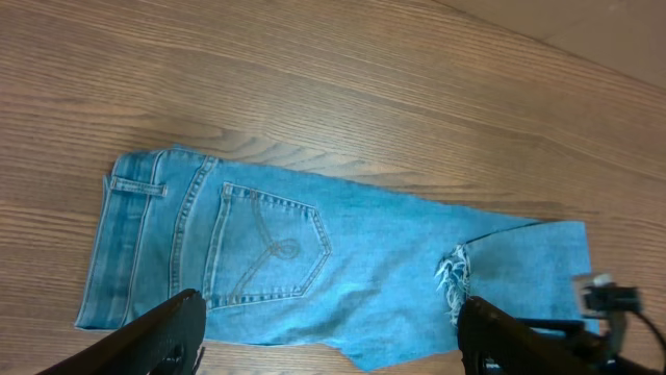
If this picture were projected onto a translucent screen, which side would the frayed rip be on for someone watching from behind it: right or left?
left

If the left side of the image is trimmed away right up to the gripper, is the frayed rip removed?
no

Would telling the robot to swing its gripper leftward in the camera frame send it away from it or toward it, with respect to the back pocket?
toward it

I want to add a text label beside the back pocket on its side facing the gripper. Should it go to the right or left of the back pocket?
right

